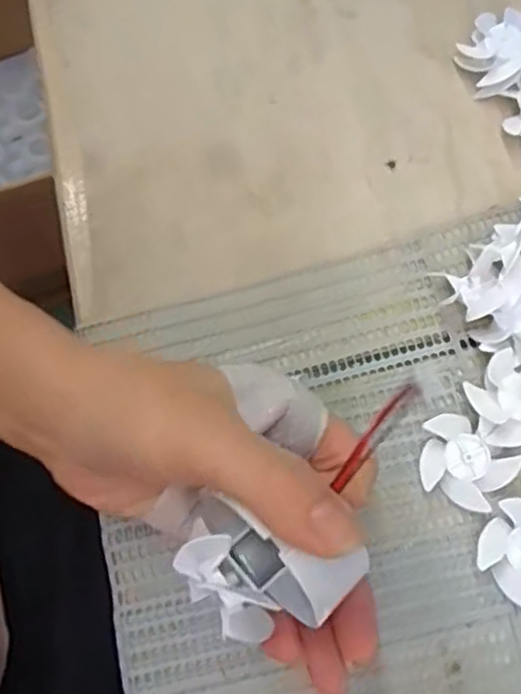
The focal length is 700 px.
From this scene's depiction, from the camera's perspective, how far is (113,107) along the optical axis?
0.336 meters

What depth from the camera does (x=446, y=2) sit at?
34.0cm

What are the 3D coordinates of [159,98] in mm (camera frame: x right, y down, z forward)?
(-50, -123, 338)

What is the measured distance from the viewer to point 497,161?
0.319 meters

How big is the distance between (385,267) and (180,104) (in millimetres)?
130

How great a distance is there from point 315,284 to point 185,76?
4.88 inches

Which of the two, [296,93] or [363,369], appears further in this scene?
[296,93]

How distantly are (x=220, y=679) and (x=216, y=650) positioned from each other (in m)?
0.011

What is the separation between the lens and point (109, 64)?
0.342m

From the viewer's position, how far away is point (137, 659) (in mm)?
290

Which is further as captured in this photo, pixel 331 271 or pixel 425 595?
pixel 331 271

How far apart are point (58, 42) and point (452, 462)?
276mm

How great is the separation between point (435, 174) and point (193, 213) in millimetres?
117

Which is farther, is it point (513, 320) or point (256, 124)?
point (256, 124)

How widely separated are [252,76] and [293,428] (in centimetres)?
19.1

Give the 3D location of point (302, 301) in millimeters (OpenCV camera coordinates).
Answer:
(19, -21, 317)

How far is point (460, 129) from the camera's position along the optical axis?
1.065 ft

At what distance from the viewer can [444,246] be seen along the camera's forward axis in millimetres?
315

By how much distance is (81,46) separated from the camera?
34.5 cm

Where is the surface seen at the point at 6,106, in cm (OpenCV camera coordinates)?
(-37.9, -36.0, 103.3)

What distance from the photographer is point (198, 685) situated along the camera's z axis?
0.939ft
